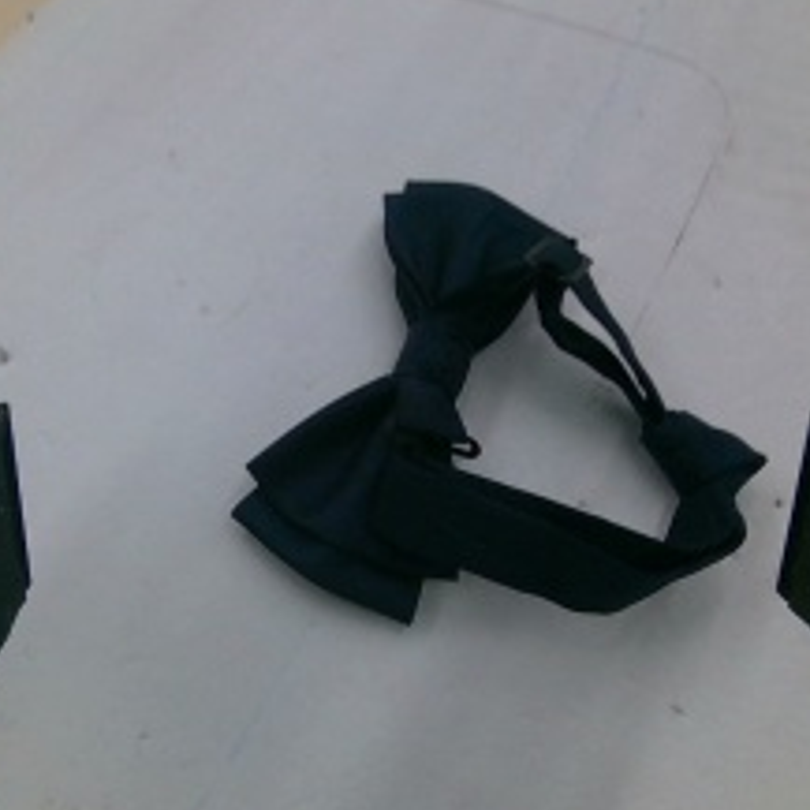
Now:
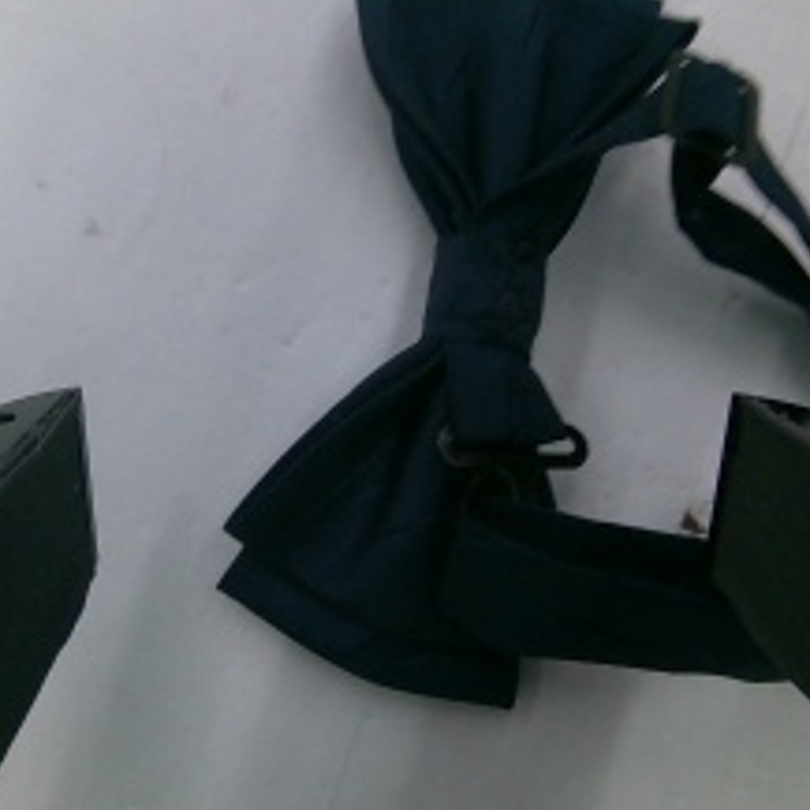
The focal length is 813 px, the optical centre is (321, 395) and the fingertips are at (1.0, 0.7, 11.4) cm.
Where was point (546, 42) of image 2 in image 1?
[488, 238]
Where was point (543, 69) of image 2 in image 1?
[484, 250]
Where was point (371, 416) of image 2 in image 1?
[346, 413]
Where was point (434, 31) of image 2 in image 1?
[423, 223]
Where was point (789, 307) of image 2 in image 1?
[621, 399]
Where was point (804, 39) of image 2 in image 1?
[651, 268]
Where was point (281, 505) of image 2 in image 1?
[282, 461]
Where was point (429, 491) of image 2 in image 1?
[377, 461]
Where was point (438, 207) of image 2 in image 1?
[410, 310]
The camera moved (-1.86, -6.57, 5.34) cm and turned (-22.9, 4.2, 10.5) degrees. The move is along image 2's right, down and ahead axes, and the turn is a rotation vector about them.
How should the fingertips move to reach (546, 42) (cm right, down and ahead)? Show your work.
In image 1: (488, 238)
Lens distortion: small
Corrected for the turn = (488, 238) rotated by (22.9, -4.2, -10.5) degrees = (381, -173)
Shift in y = -173 − 42 = -215 px
Pixels from centre = -173 − 395 = -568 px
Depth = (focal length × move down − pixels from centre × move ahead) / shift = (813 × (-6.57) − (-568) × 5.34) / (-215) = (-5341.41 − (-3033.12)) / (-215) = -2308.29 / (-215) = 10.7 cm
Right of the camera = (x − centre x) × depth / focal length = (546 − 321) × 10.7 / 813 = 3.0 cm
Down from the camera = (y − centre y) × depth / focal length = (42 − 395) × 10.7 / 813 = -4.6 cm
From the fingertips = (right, down, depth) − fingertips = (3.0, -4.6, 10.7) − (1.0, 0.7, 11.4) = (2.0, -5.3, -0.7) cm
Between the fingers? no
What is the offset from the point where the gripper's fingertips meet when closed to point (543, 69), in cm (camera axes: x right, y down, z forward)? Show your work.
In image 1: (484, 250)
Lens distortion: small
Corrected for the turn = (484, 250) rotated by (22.9, -4.2, -10.5) degrees = (379, -156)
Shift in y = -156 − 69 = -225 px
Pixels from centre = -156 − 395 = -551 px
Depth = (focal length × move down − pixels from centre × move ahead) / shift = (813 × (-6.57) − (-551) × 5.34) / (-225) = (-5341.41 − (-2942.34)) / (-225) = -2399.07 / (-225) = 10.7 cm
Right of the camera = (x − centre x) × depth / focal length = (543 − 321) × 10.7 / 813 = 2.9 cm
Down from the camera = (y − centre y) × depth / focal length = (69 − 395) × 10.7 / 813 = -4.3 cm
From the fingertips = (right, down, depth) − fingertips = (2.9, -4.3, 10.7) − (1.0, 0.7, 11.4) = (1.9, -5.0, -0.7) cm
Between the fingers? no
